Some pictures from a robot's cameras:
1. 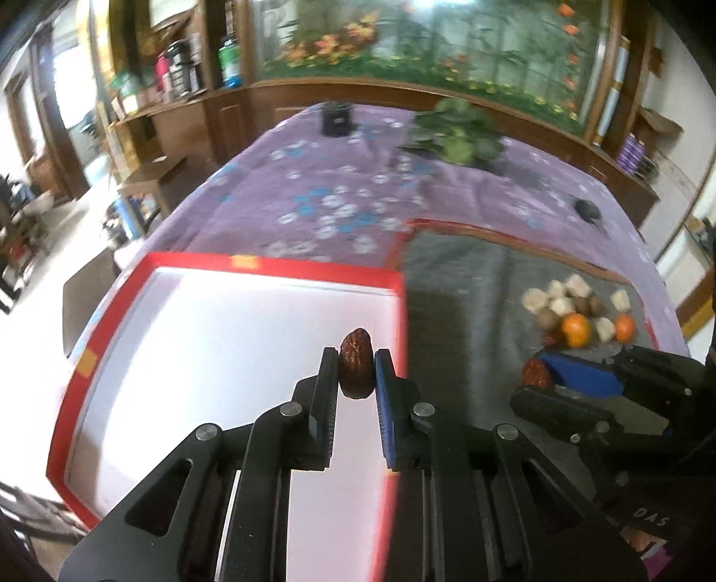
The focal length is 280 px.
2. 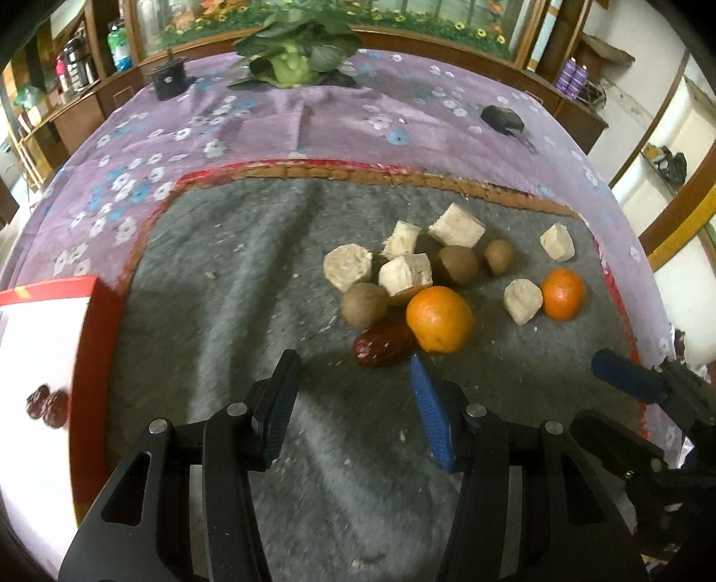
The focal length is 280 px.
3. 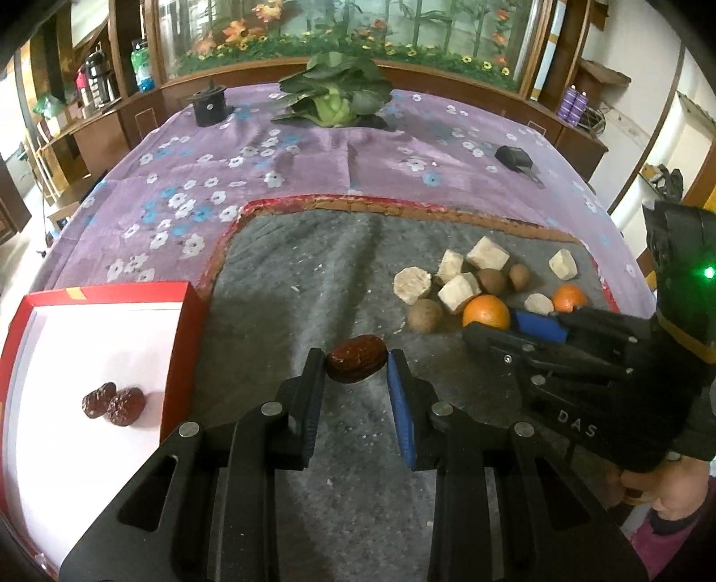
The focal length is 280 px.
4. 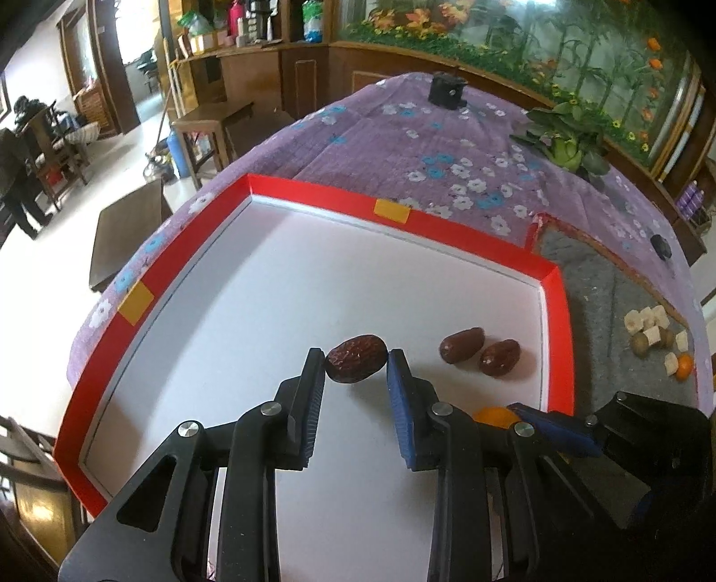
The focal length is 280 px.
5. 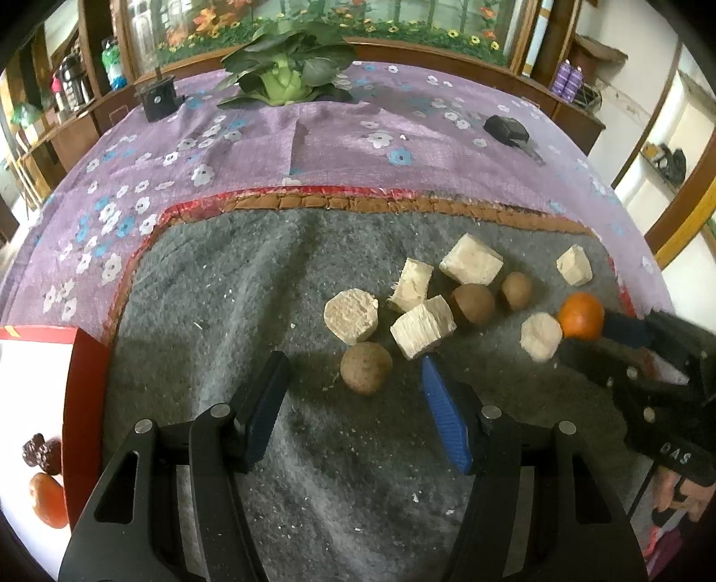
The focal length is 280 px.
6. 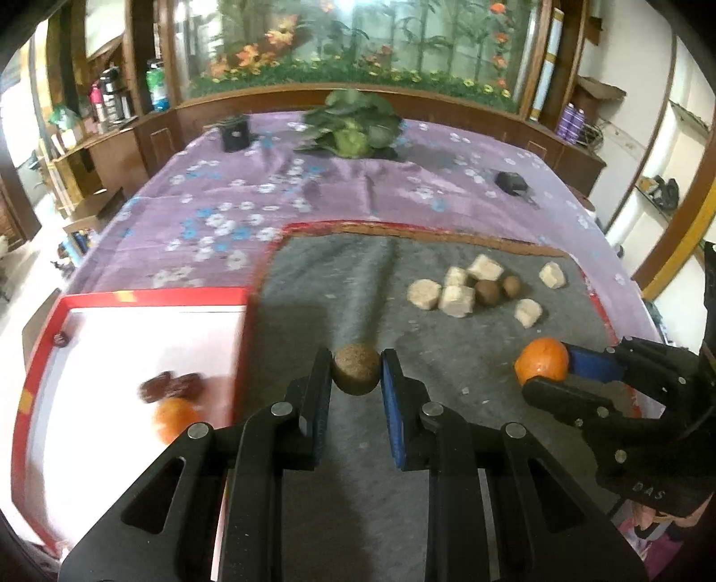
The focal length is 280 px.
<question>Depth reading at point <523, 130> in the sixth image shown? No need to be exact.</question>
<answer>106 cm.</answer>
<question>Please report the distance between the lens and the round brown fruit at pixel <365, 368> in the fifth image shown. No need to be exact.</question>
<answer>10 cm.</answer>
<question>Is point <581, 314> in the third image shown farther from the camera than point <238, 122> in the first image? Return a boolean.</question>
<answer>False</answer>
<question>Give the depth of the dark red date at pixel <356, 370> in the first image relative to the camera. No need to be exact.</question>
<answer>11 cm.</answer>
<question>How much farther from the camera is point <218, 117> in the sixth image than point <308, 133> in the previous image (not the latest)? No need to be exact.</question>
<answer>78 cm.</answer>
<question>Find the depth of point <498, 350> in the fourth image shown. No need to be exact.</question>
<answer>13 cm.</answer>
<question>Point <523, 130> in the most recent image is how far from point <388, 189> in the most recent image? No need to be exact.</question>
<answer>131 cm.</answer>
